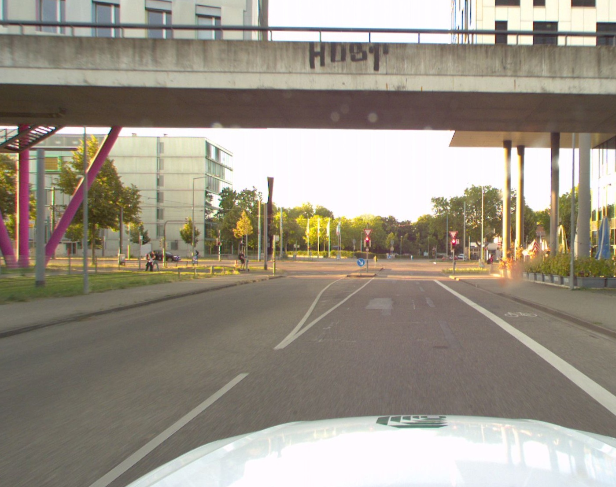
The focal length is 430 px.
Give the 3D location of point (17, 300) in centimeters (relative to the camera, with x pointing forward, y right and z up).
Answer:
(1656, -912, -188)

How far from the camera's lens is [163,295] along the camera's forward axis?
61.7 feet

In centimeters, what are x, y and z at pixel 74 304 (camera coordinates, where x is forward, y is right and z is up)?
(1573, -713, -196)

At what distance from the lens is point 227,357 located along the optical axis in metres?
7.03

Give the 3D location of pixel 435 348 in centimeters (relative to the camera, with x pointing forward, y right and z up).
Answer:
(670, 212, -170)

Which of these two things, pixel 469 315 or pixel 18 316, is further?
pixel 18 316

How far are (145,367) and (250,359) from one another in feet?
4.58

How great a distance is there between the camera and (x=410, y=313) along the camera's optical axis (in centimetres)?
1084

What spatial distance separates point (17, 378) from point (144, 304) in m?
9.81

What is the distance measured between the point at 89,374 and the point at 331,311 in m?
6.32

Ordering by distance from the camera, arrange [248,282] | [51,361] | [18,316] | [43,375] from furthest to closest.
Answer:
[248,282]
[18,316]
[51,361]
[43,375]

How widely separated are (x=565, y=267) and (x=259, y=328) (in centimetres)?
1408

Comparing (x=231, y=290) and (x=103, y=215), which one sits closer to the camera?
(x=231, y=290)

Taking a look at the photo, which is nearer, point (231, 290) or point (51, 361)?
point (51, 361)

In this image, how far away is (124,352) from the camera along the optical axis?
7947mm

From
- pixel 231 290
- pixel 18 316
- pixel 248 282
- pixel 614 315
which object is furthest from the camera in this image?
pixel 248 282

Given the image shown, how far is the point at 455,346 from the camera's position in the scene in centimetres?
665

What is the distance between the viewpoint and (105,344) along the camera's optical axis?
8.77 metres

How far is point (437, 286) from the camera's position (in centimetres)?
2146

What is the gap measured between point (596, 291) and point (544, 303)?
5.79m

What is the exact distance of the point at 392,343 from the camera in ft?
23.9

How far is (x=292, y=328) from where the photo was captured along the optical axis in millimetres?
9501

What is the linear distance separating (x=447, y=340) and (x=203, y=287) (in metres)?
17.8
